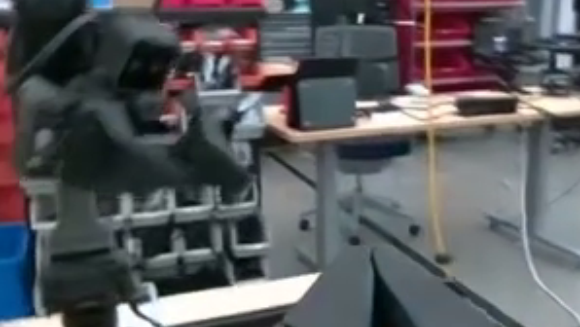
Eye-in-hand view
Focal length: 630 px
Prompt: how far past the spot at (113,283) is the spot at (349,63), depth-wise
Give it in m. Answer in a sentence.
Response: The range offset of the spot at (349,63) beyond the spot at (113,283) is 1.72 m.

Prompt: How far into the scene is the spot at (524,263), counting from the camera in m? Answer in a sentence.
Response: The spot at (524,263) lies at roughly 3.01 m from the camera.

Prompt: Could you work out the distance between the spot at (446,158) and the spot at (475,254) in m? Answer in a sentence.
Response: In the real scene, the spot at (446,158) and the spot at (475,254) are separated by 1.86 m, point to point.

Prompt: So how far is the spot at (166,236) from the spot at (113,283) in m? Answer in a sentence.
Response: A straight line from the spot at (166,236) to the spot at (113,283) would be 1.74 m long.

Prompt: How far away does the spot at (475,254) sit from the point where this was shot in m? Answer in a sentence.
Response: The camera's distance to the spot at (475,254) comes out to 3.13 m.

Prompt: Verify: the spot at (349,224) has smaller depth from the camera than the spot at (446,158).
Response: yes

Prompt: i need the depth for the spot at (166,236)
Give it in m. Answer in a sentence.
Response: The spot at (166,236) sits 2.35 m from the camera.

